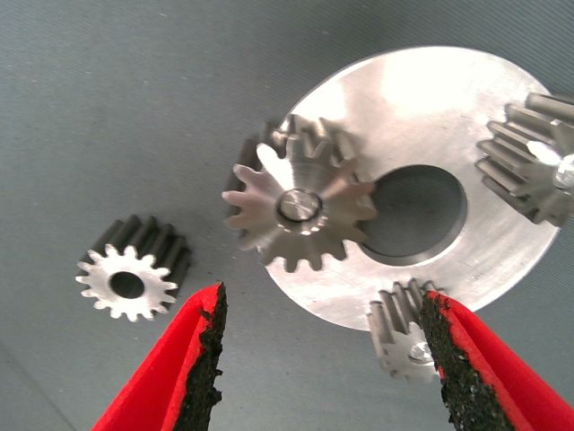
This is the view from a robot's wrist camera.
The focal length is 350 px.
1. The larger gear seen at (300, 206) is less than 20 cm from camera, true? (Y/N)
Y
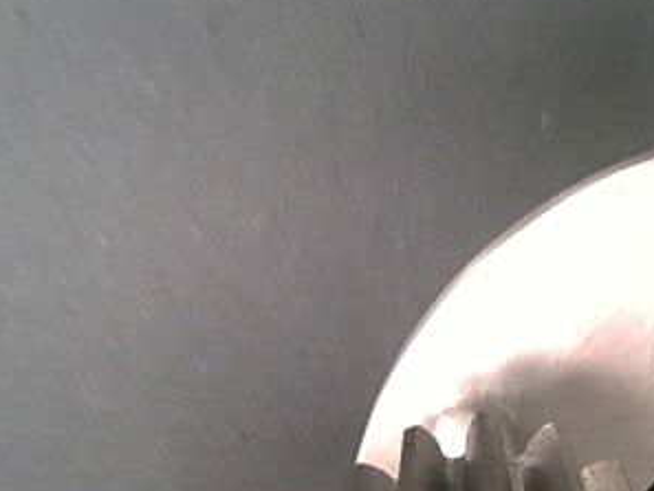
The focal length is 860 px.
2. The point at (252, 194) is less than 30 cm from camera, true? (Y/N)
Y
